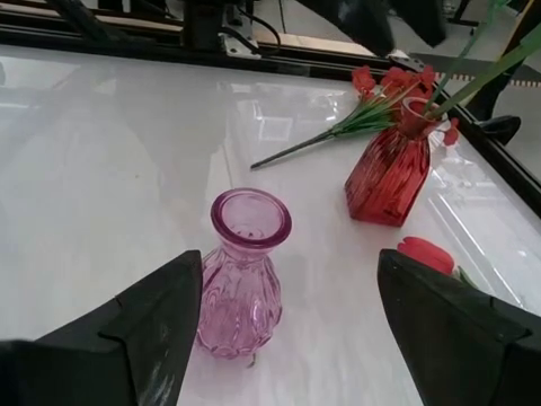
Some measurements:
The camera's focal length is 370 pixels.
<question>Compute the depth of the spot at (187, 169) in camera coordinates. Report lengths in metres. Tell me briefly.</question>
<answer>Estimated at 0.352 m.</answer>
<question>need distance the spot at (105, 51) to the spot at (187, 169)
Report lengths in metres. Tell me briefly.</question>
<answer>Best guess: 0.256 m.</answer>
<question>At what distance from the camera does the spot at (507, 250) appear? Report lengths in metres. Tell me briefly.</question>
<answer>Close to 0.364 m.</answer>
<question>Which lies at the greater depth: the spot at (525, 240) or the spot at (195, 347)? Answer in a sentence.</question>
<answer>The spot at (525, 240) is the more distant one.</answer>
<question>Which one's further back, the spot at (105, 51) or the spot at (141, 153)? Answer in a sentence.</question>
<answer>I'd go with the spot at (105, 51).</answer>
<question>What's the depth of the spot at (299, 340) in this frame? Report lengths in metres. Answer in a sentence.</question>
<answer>The spot at (299, 340) sits about 0.249 m away.</answer>
